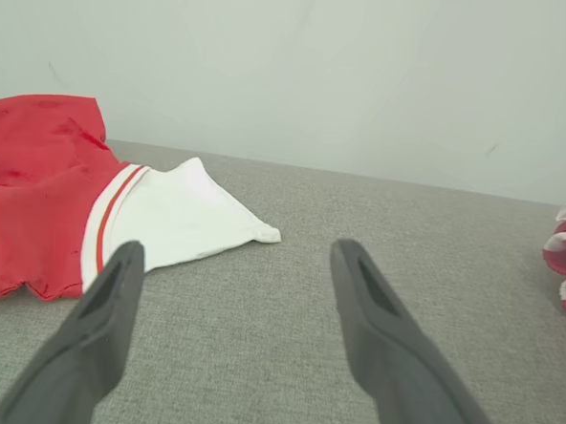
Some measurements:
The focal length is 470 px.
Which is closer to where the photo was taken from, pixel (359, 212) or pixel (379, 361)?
Pixel (379, 361)
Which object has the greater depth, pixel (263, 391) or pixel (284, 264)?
Pixel (284, 264)
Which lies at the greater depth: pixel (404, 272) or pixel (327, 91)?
Pixel (327, 91)
